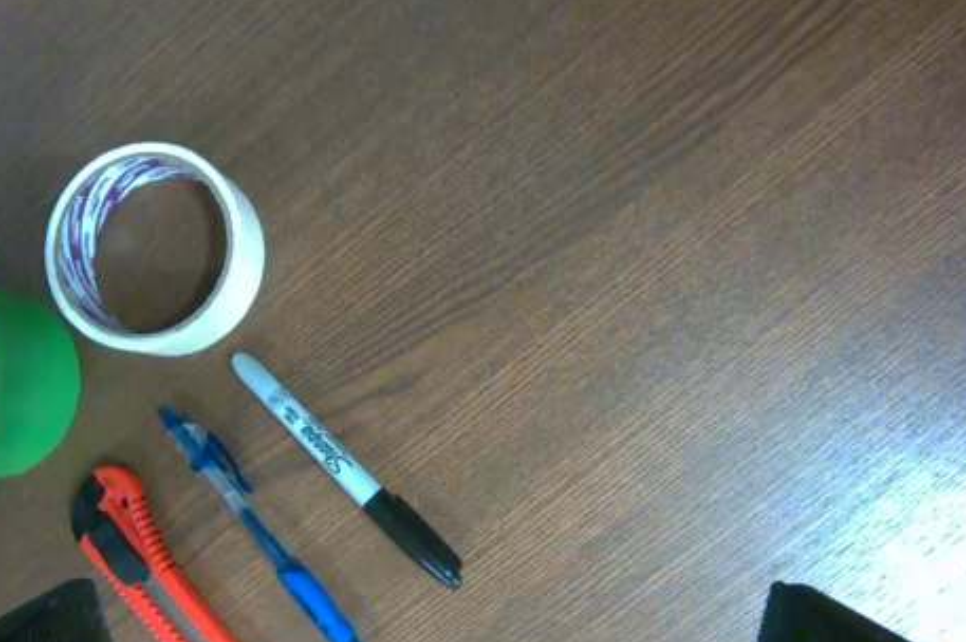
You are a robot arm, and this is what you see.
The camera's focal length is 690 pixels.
Horizontal direction the black marker at (387, 507) must be moved in the image to align with the gripper: right.
In image terms, to be aligned with the gripper, the white tape roll at (134, 165) must travel to the right.
To reach the black marker at (387, 507), the red utility knife at (115, 529) would have to move horizontally in the image, toward the right.
The way the white tape roll at (134, 165) must go, vertically in the frame, to land at the black marker at (387, 507) is down.
